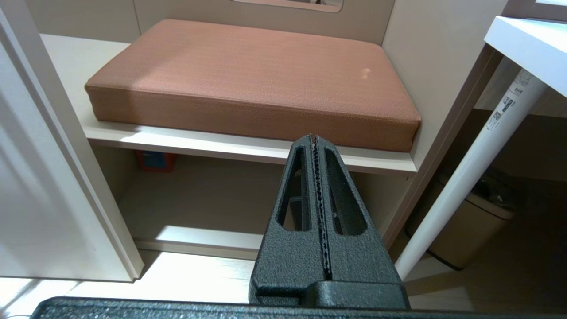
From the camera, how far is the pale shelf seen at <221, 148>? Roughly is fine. 58 cm
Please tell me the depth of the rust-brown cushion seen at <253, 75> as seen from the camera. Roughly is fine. 63 cm
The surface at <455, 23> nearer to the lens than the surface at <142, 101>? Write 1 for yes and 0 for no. 1
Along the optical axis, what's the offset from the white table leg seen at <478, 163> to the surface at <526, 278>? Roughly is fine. 43 cm
